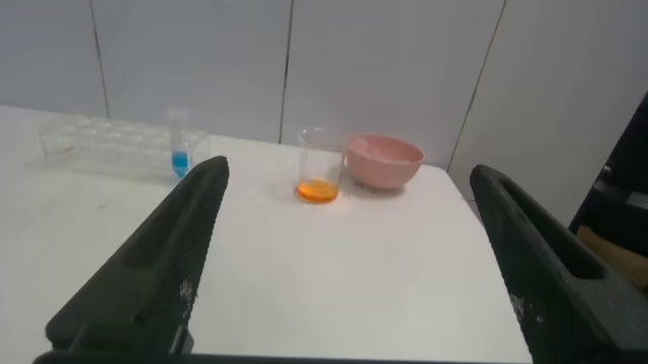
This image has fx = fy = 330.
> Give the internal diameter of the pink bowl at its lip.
approx. 140 mm
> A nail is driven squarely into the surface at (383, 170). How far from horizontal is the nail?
approx. 17°
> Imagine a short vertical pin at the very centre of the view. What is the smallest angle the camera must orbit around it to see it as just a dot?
approx. 64°
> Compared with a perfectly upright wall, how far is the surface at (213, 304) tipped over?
approx. 90°
